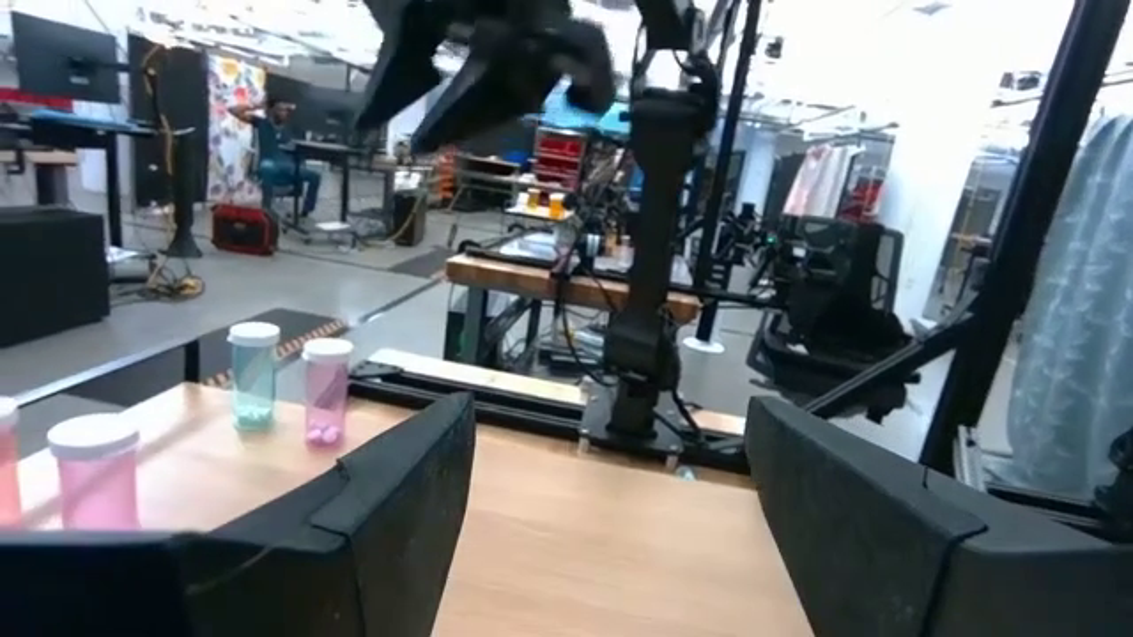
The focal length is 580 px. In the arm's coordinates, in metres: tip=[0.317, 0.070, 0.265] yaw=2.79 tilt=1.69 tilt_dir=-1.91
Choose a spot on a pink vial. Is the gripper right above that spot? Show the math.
Pink vial: pixel (92, 441)
Going straight down, the gripper lands: below the picture
Offset right in the picture ≈ -0.178 m
Offset up in the picture ≈ 0.091 m
Picture right, in the arm's axes = (cos(yaw), sin(yaw)) = (cos(2.79), sin(2.79)) = (-0.939, 0.344)
Picture up, in the arm's axes = (-sin(yaw), cos(yaw)) = (-0.344, -0.939)
Move = offset right × picture right + offset up × picture up = -0.178 × (-0.939, 0.344) + 0.091 × (-0.344, -0.939) = (0.136, -0.147) m
Goal = tip + move = (0.317, 0.070) + (0.136, -0.147) = (0.453, -0.077) m
Length of the move = √(0.136² + (-0.147)²) = 0.200 m
Lined up (within 0.02 m)? 0.200 ≥ 0.02, so no
